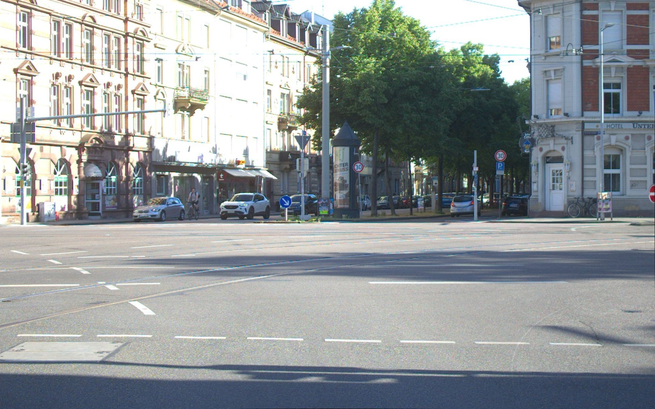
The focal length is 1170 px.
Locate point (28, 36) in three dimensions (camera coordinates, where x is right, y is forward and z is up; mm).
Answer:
(-15502, 61093, 8527)

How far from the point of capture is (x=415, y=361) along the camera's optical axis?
9.88 metres

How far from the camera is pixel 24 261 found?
2177 centimetres

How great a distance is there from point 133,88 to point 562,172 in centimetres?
2834

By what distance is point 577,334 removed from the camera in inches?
465

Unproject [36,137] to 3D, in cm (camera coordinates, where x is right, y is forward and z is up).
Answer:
(-1438, 5820, 311)

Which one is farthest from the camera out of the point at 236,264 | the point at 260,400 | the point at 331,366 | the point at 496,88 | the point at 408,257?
the point at 496,88

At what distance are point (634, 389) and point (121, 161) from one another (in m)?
65.9

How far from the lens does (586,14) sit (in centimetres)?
5744

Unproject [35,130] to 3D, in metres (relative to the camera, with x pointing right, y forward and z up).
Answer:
(-14.41, 58.17, 3.48)

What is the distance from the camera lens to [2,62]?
190 ft

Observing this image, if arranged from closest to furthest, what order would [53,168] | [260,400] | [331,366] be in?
1. [260,400]
2. [331,366]
3. [53,168]

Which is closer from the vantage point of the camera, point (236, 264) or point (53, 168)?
point (236, 264)

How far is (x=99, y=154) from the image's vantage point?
225 feet

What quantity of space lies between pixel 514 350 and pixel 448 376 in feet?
5.61

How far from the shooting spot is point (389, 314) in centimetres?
1325

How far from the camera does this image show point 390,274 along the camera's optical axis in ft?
60.5

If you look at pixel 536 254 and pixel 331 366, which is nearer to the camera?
pixel 331 366

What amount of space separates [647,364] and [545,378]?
4.10 ft

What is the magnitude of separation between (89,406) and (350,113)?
64.1 m

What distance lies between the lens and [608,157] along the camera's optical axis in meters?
57.5

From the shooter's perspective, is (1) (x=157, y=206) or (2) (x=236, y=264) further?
(1) (x=157, y=206)

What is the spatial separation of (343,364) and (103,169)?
60414 millimetres
